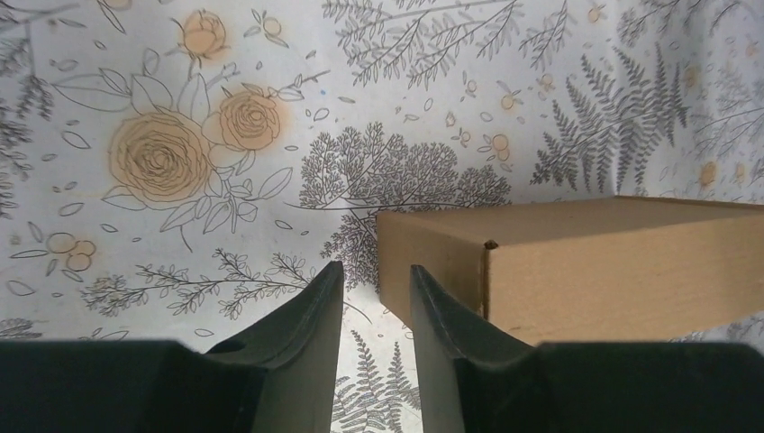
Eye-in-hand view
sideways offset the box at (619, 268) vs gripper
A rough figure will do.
0.09 metres right or so.

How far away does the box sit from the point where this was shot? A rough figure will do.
The camera is 0.15 metres from the box.

